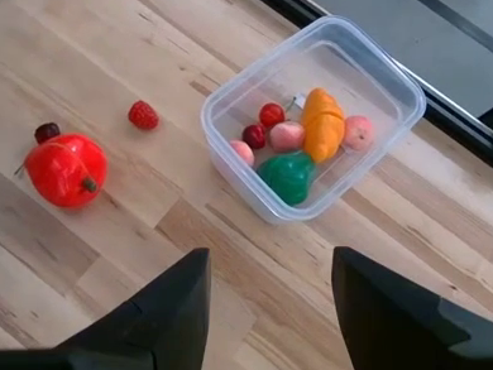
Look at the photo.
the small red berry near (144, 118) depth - 37.2 centimetres
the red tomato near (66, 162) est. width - 5.8 centimetres
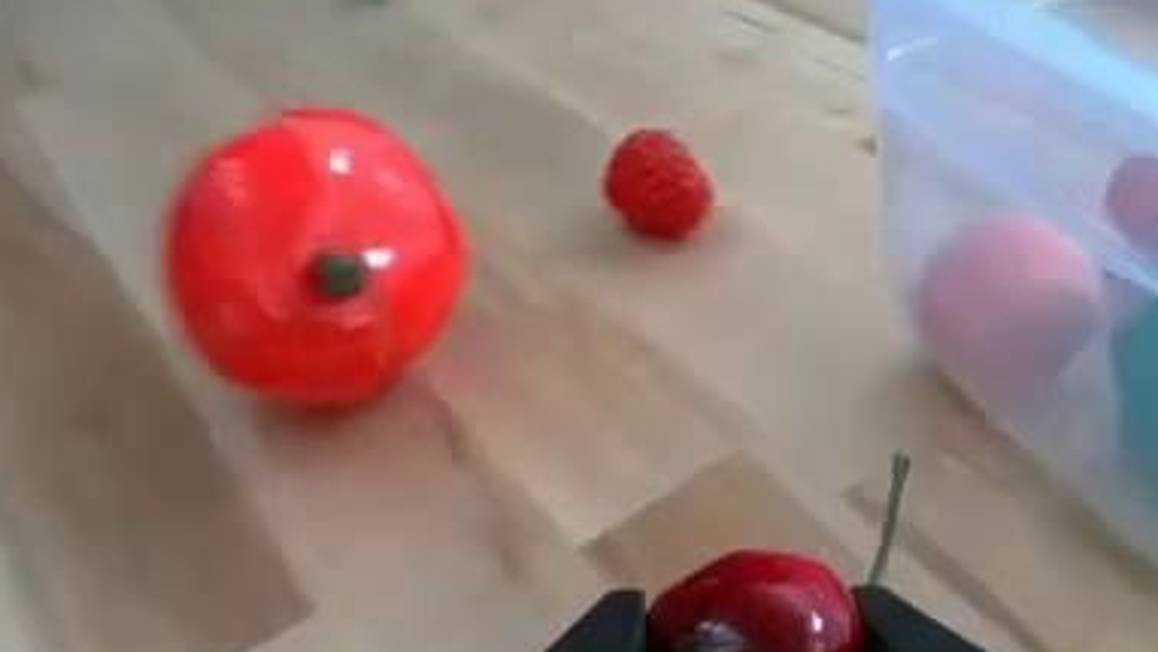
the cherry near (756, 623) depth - 9.3 centimetres
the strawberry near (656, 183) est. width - 2.2 centimetres
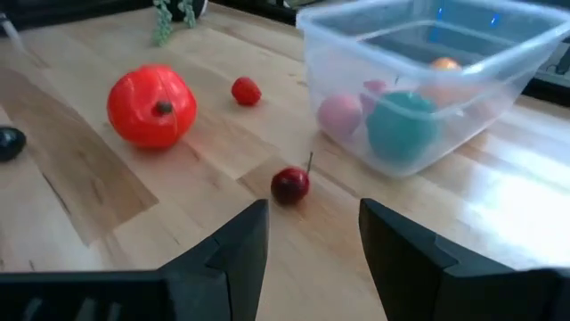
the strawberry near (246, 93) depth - 25.8 centimetres
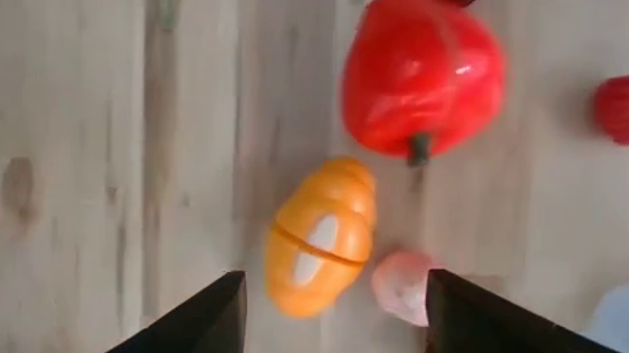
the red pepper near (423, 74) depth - 14.4 centimetres
